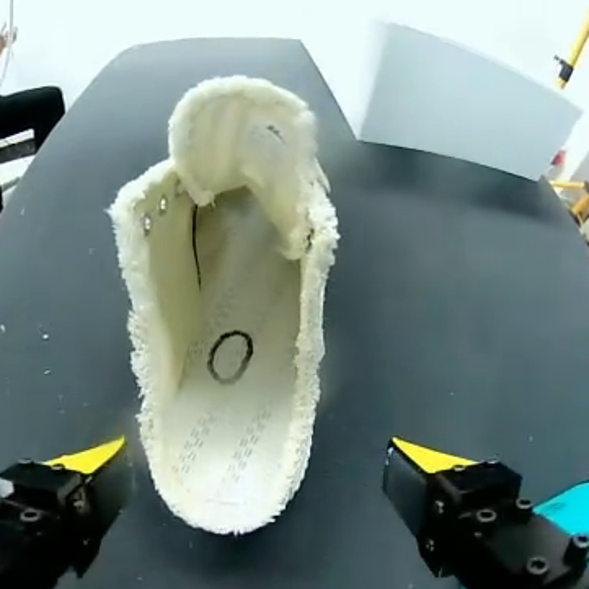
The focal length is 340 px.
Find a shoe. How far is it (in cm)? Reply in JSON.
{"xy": [229, 314], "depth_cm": 20.2}
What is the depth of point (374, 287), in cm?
22.9
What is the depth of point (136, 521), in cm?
15.4
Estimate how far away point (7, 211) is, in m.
0.250
